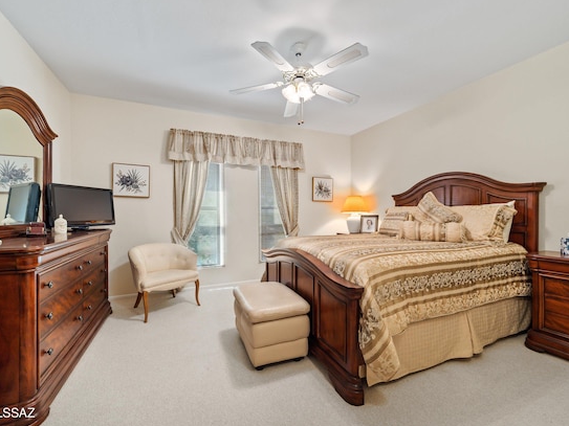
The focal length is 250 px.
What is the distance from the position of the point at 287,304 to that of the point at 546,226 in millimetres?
2830

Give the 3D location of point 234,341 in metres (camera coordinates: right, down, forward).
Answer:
(-0.48, 1.23, 2.43)

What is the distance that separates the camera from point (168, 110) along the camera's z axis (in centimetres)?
383

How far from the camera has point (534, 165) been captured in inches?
109

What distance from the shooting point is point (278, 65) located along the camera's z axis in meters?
2.18

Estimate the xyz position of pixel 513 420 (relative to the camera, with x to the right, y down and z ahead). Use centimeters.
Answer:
(134, 121, 154)

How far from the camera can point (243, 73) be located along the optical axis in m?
2.89

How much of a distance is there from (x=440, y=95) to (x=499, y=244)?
7.10 feet

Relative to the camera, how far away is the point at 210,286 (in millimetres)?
4102

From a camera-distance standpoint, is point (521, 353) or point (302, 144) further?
point (302, 144)

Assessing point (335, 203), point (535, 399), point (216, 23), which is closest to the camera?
point (535, 399)

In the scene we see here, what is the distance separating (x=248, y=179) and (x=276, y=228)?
1.02 m

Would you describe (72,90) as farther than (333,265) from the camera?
Yes

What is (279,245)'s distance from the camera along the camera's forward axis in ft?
9.84

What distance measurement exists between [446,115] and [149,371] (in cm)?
446

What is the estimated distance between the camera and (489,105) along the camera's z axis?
308 cm

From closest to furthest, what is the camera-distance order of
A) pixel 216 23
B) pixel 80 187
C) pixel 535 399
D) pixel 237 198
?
pixel 535 399 → pixel 216 23 → pixel 80 187 → pixel 237 198

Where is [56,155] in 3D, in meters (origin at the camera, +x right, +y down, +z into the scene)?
(-2.68, -0.68, 2.91)

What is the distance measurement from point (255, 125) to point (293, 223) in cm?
187

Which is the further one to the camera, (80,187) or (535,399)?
(80,187)

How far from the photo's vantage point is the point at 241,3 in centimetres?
191

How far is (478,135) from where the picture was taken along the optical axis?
10.6 ft

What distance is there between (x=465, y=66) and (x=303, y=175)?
2740 mm
